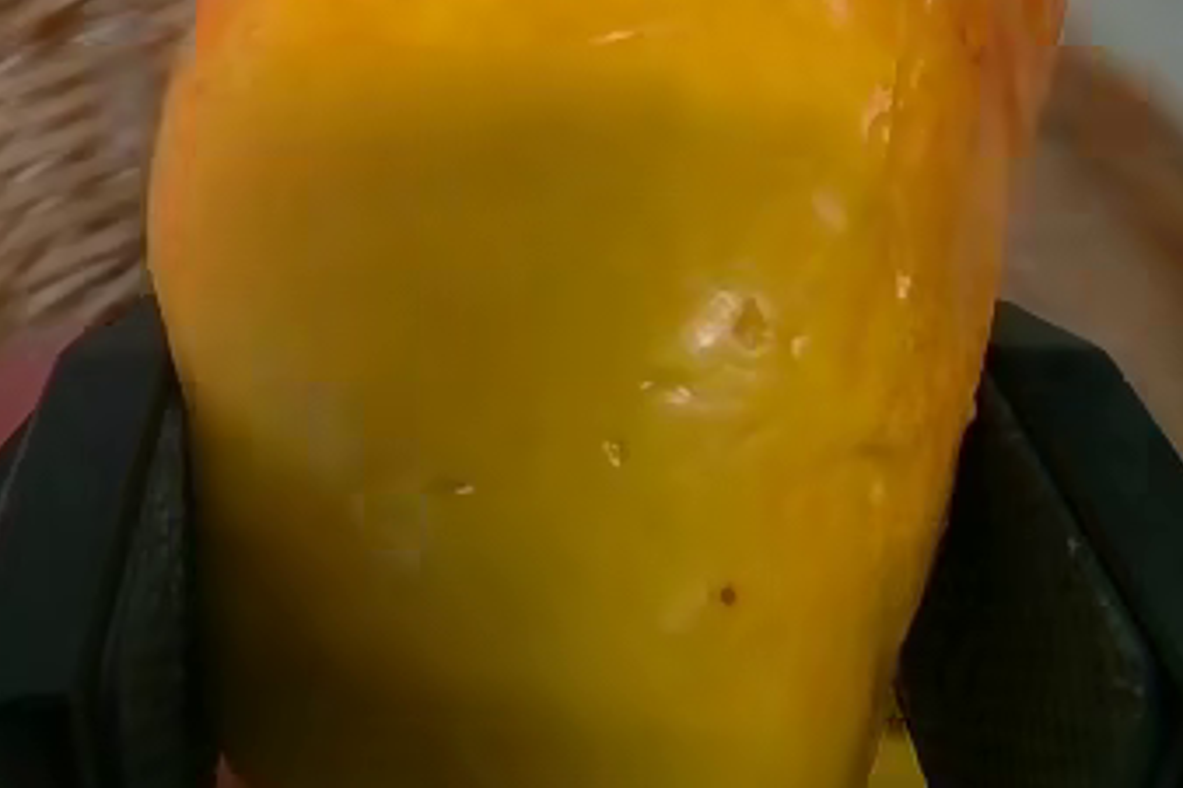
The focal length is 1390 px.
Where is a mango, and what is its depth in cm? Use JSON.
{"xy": [610, 82], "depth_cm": 6.7}
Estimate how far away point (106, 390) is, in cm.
7.8
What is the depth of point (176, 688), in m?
0.074
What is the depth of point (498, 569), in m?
0.067
